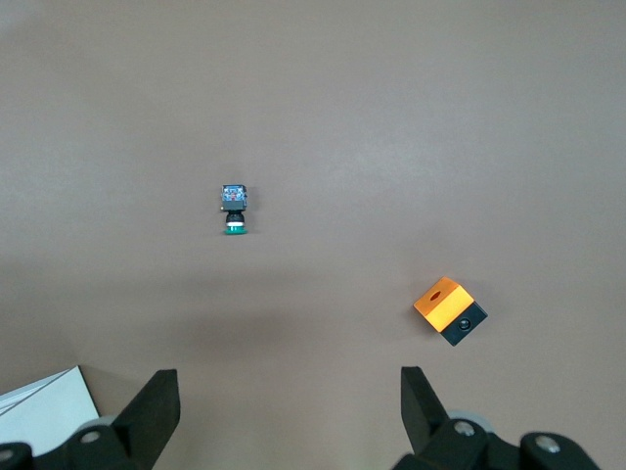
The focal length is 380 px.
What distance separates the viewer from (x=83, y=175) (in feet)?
2.078

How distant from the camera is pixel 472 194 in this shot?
62.3cm

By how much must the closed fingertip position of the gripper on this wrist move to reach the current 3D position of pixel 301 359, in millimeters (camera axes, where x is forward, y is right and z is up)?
(491, -13, -153)

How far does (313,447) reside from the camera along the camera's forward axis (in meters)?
0.670

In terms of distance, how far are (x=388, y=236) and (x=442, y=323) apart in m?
0.161

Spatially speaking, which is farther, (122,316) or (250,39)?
(122,316)

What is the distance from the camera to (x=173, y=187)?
2.074ft

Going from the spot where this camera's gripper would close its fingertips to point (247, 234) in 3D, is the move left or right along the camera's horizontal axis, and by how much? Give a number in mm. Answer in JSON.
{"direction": "left", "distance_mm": 102}

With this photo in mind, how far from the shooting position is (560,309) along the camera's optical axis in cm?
63.7

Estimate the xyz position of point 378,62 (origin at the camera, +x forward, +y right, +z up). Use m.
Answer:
(0.607, 0.101, 0.281)

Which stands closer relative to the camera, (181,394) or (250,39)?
(250,39)

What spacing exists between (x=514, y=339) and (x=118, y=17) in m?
0.850

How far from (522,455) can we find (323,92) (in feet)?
1.949

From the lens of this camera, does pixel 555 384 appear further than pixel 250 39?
Yes

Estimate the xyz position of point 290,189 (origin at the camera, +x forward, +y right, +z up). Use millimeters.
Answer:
(629, -40, 78)

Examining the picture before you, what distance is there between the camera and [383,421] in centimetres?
66.3

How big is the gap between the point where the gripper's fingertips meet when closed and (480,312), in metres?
0.481

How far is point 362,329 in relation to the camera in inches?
25.48

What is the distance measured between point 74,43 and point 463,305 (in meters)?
0.747

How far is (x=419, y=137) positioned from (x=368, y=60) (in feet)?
0.489

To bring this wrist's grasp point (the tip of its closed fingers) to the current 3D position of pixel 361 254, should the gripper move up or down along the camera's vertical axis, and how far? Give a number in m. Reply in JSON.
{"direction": "up", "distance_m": 0.030}

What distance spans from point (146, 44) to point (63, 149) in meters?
0.224

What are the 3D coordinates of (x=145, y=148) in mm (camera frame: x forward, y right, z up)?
(627, -283, 147)

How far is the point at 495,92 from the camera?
608 mm

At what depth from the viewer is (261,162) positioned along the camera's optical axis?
62.6 cm
